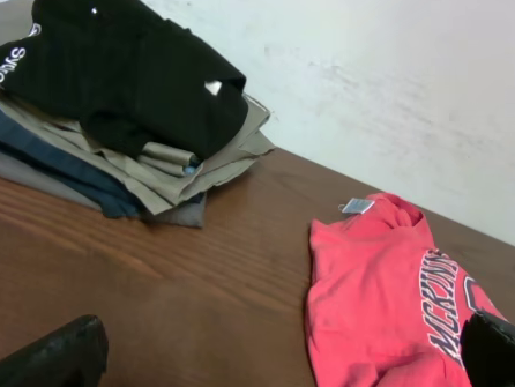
[INFO] jaws-to-black garment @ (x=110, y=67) translation: 0.15 m left, then 0.03 m up, then 0.27 m forward
[INFO] lateral correction for the fabric @ (x=394, y=298): right
